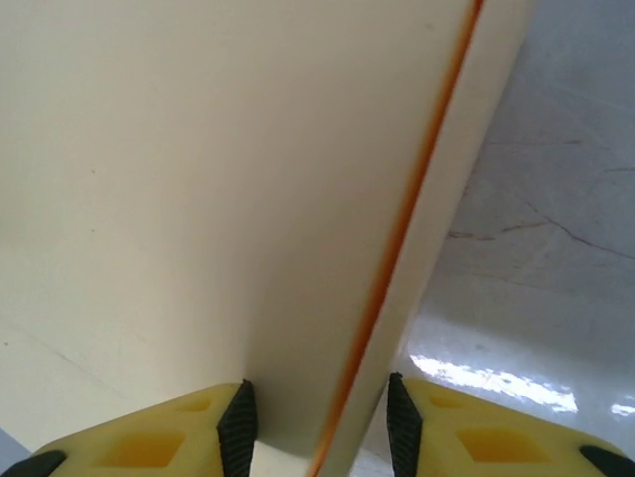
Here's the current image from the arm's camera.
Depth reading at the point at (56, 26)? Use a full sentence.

From the lens, the point at (56, 26) is about 4 inches away.

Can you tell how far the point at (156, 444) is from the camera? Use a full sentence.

The depth of the point at (156, 444) is 3 inches.

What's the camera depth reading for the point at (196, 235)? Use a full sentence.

The z-distance from the camera to the point at (196, 235) is 4 inches.

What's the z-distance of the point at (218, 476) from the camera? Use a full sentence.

The depth of the point at (218, 476) is 3 inches.

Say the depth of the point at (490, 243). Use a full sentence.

From the lens, the point at (490, 243) is about 4 inches away.

